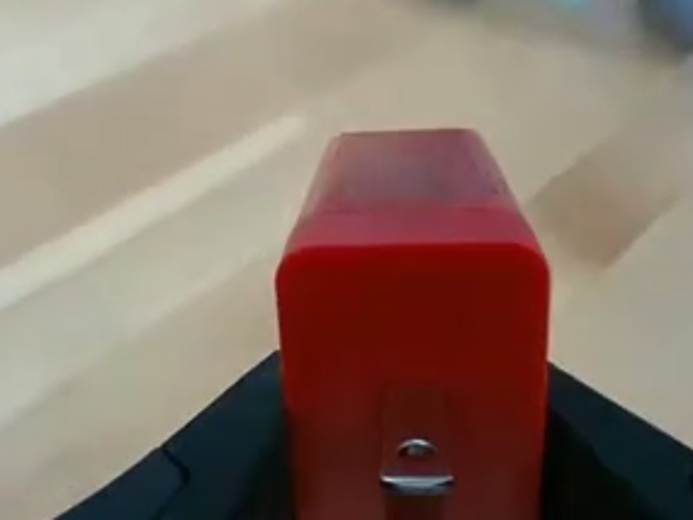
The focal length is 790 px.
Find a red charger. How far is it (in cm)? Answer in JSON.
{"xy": [414, 266], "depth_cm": 7.6}
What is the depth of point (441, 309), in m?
0.08
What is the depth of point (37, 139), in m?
0.28
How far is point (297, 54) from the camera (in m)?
0.35
